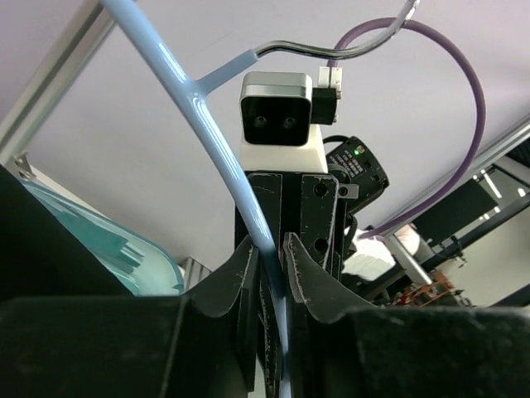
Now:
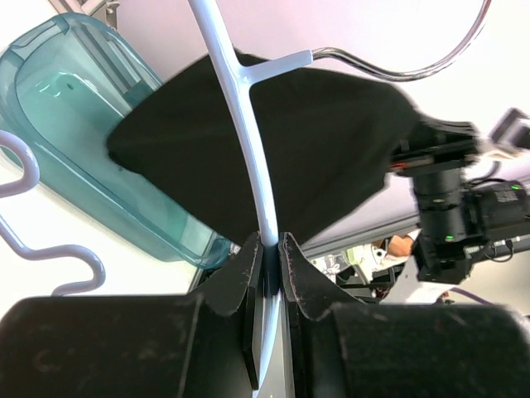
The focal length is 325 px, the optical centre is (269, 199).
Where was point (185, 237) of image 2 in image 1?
hidden
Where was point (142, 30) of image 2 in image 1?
[61, 159]
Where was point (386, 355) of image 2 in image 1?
on the gripper
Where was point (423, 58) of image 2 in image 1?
hidden
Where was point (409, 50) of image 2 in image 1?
hidden
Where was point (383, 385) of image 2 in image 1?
on the gripper
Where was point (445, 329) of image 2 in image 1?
on the gripper
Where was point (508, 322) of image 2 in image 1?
on the gripper
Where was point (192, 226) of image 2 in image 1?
hidden
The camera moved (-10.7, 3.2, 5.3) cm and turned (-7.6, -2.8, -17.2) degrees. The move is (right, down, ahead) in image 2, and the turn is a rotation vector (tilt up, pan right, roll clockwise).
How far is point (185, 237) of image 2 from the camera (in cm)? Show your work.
Match in image 1: hidden, so can't triangulate
Depth by eye: about 52.4 cm
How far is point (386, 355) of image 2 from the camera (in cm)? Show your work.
Match in image 1: it moves with the camera, so can't triangulate
Depth by eye: about 3.0 cm
